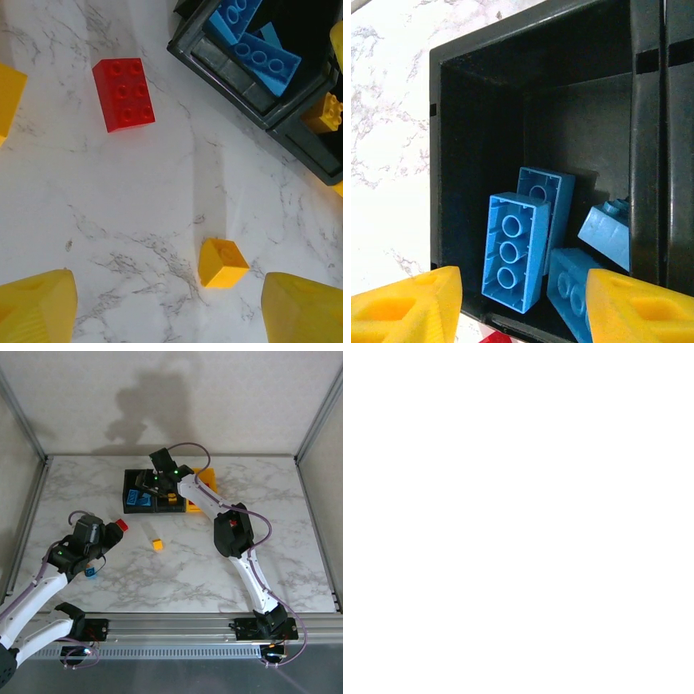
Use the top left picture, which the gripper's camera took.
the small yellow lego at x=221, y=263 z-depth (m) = 0.254
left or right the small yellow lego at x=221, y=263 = right
